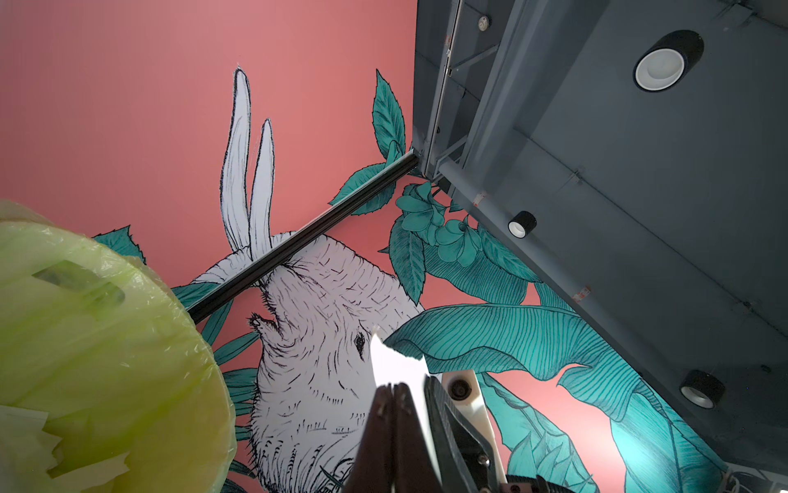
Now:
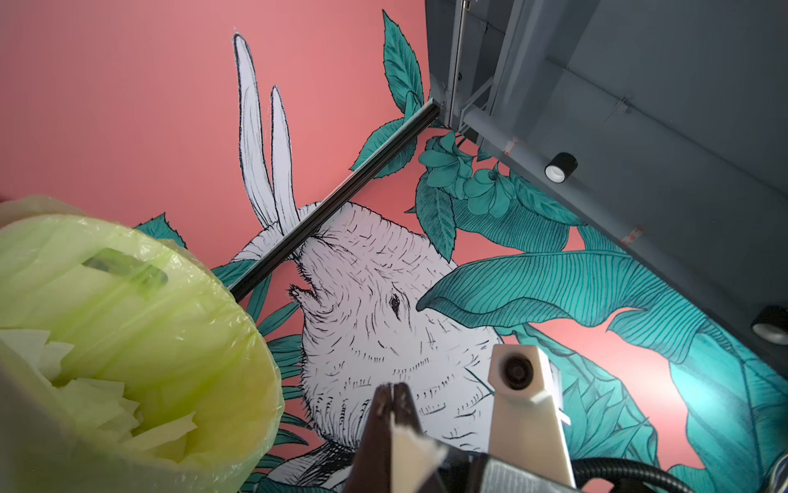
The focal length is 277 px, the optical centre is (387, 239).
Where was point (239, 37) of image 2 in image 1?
[241, 72]
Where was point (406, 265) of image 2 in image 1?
[375, 304]
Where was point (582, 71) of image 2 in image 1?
[543, 143]
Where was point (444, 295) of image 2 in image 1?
[409, 337]
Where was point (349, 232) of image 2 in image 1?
[320, 264]
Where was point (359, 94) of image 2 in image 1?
[346, 137]
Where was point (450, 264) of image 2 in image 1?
[417, 307]
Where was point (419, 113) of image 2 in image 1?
[400, 161]
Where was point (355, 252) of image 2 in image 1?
[325, 285]
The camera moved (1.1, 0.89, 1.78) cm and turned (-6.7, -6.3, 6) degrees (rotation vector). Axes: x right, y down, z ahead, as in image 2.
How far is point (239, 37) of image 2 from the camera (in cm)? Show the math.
Match in image 1: (241, 72)
Lens distortion: small, but non-square pixels can throw off triangulation
Depth ≈ 41.0 cm
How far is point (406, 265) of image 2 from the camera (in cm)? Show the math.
Match in image 1: (375, 304)
Lens distortion: small
Corrected for the turn = (375, 304) rotated by (6.7, 6.3, -6) degrees = (410, 270)
Parallax in y = 270 - 265 = 5 px, too small to triangulate
Depth ≈ 72.4 cm
